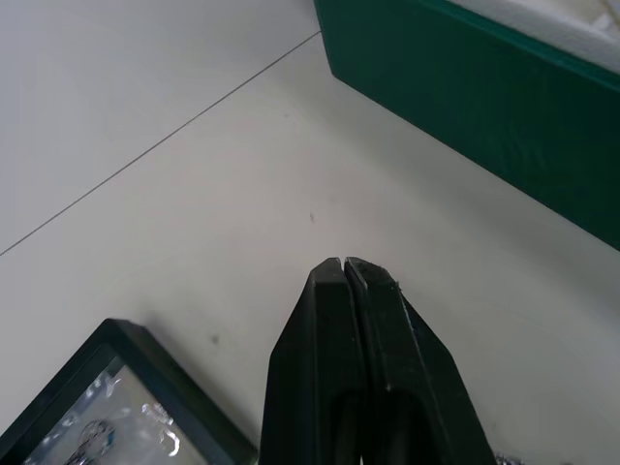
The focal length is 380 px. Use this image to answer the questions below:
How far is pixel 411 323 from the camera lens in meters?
0.07

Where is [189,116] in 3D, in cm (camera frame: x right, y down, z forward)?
(-5.8, -5.6, 18.2)

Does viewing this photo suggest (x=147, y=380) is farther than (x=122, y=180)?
No

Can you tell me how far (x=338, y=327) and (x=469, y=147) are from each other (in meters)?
0.10

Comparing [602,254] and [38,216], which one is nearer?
[602,254]

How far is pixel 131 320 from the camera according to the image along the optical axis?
15.2cm

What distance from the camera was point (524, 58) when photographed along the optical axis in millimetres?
91

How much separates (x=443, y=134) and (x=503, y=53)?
0.155 feet

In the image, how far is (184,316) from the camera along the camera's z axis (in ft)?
0.48

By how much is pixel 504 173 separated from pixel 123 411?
0.526 feet

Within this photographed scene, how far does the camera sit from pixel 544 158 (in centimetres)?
11.1

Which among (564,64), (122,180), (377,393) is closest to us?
(377,393)

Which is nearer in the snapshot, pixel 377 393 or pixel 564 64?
pixel 377 393

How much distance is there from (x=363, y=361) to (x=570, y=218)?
0.326 feet

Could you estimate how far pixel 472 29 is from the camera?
0.315 feet

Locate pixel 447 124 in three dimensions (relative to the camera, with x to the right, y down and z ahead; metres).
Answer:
(0.048, -0.038, 0.134)

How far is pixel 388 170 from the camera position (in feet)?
0.49

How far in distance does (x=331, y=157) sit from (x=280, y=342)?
102 mm

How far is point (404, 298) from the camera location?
0.07 meters

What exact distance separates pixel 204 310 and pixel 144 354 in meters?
0.03

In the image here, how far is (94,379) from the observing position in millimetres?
141

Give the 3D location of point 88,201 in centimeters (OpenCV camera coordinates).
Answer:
(-10.7, -1.5, 18.2)

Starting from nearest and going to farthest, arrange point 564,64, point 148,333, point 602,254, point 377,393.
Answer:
point 377,393 < point 564,64 < point 602,254 < point 148,333
